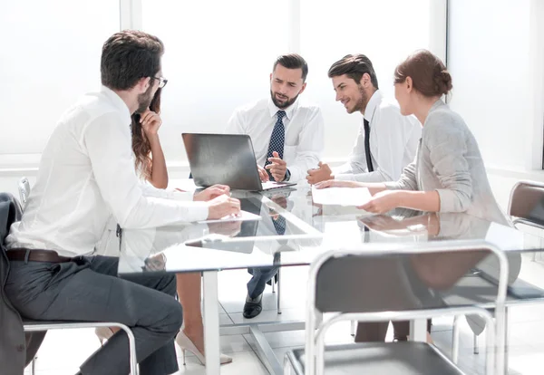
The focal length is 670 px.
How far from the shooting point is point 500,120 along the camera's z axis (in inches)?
208

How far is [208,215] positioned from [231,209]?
0.09 m

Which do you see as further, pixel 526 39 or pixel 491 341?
pixel 526 39

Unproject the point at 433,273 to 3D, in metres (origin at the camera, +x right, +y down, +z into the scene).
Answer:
(0.39, 0.21, 1.62)

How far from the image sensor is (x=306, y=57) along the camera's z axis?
5516 mm

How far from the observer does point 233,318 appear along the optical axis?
370 centimetres

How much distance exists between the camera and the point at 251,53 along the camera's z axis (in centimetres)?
540

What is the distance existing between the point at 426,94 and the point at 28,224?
1525 millimetres

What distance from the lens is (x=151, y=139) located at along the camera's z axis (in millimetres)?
3303

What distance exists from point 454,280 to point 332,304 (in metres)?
0.33

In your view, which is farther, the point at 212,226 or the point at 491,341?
the point at 212,226

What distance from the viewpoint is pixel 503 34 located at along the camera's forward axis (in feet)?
17.0

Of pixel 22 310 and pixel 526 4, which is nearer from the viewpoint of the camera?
pixel 22 310

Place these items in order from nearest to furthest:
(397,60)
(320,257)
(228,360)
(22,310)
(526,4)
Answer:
(320,257) < (22,310) < (228,360) < (526,4) < (397,60)

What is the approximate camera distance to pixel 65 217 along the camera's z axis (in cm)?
215

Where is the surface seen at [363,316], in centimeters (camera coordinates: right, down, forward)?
(22, 32, 163)

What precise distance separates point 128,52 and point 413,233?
1147 mm

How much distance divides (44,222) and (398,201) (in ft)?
3.92

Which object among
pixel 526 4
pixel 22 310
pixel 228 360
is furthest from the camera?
pixel 526 4

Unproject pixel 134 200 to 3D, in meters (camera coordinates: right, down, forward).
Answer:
(-0.45, 0.04, 2.17)

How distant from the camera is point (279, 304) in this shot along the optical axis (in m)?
3.77

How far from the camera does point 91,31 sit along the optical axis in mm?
5027

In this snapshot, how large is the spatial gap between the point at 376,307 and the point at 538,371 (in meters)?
1.66
